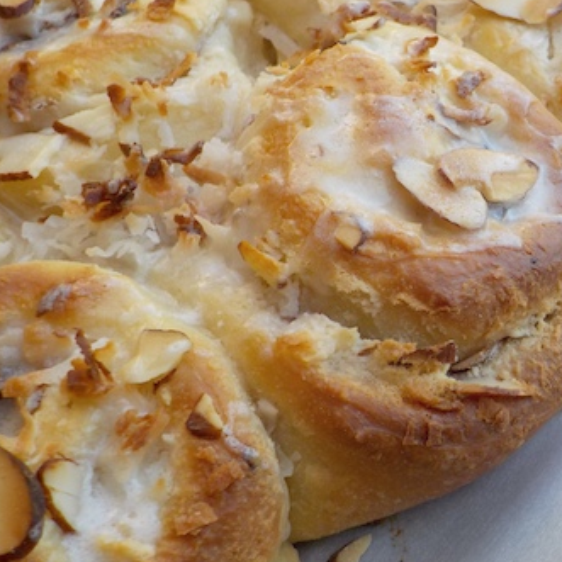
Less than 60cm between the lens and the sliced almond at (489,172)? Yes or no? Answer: Yes
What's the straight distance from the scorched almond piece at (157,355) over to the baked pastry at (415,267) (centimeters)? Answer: 5
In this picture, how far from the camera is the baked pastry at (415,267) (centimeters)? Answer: 28
